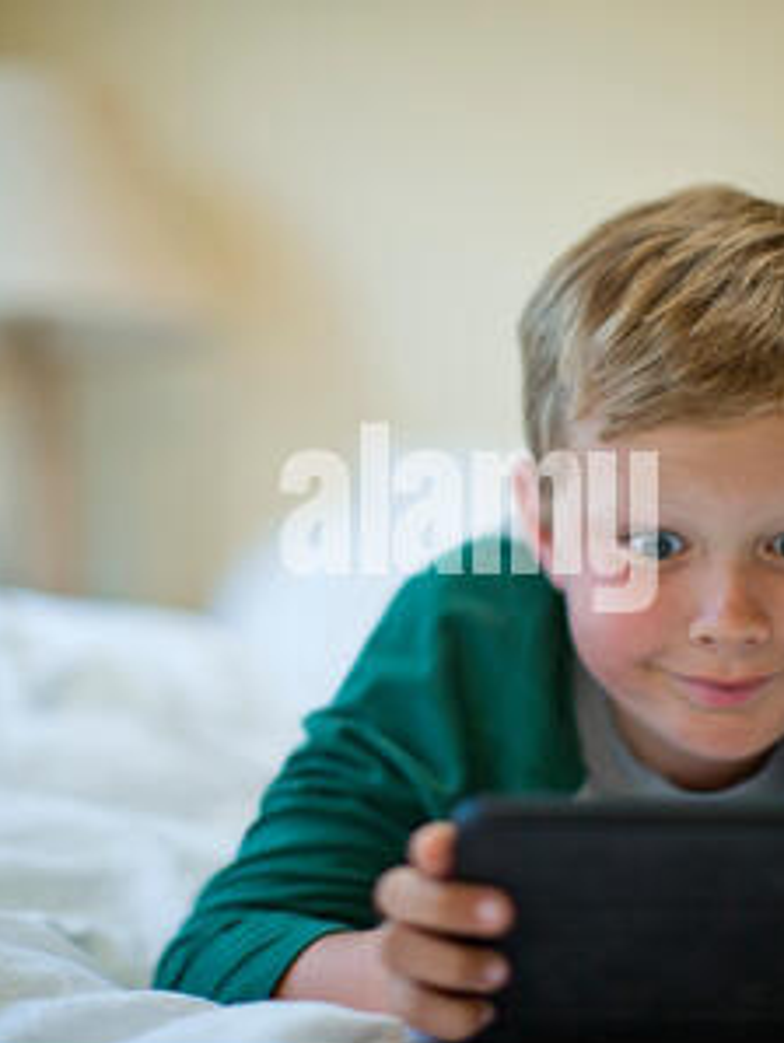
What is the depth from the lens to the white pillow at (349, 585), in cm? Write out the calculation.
Edge pixels: (267, 689), (513, 451)
True size across the line of sight ≈ 26.5 cm
Apparent size = √((513 − 267)² + (689 − 451)²) = 342 px
Focal length ≈ 1330 px
Distance = focal length × true size / apparent size = 1330 × 26.5 / 342 = 103.1 cm
